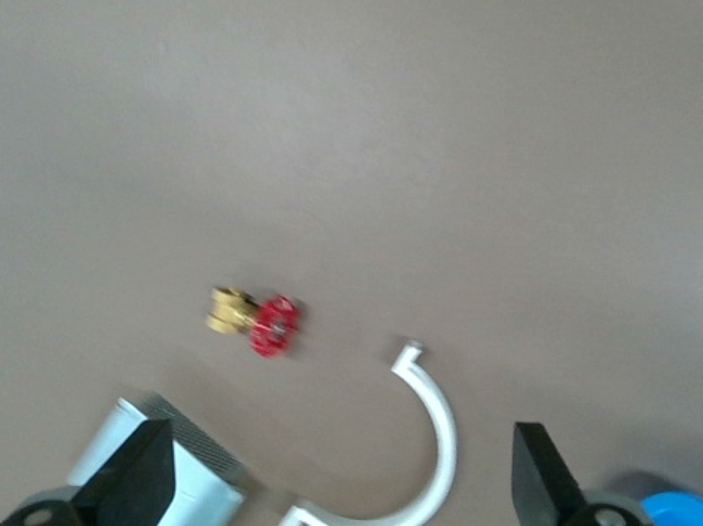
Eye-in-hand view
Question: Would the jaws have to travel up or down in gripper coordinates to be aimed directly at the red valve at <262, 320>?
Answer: down

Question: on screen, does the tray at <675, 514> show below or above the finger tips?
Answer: below

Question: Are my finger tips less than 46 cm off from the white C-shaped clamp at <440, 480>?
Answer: yes

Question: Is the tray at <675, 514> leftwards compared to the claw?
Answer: no

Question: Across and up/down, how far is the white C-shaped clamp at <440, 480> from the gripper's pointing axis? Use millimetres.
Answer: 59 mm to the right and 162 mm down

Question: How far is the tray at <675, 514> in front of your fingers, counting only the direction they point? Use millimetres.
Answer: 274 mm

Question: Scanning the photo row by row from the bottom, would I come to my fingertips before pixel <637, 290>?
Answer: yes

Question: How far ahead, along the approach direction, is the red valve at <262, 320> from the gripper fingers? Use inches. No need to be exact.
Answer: 12 in

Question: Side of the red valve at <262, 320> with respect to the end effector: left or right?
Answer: left

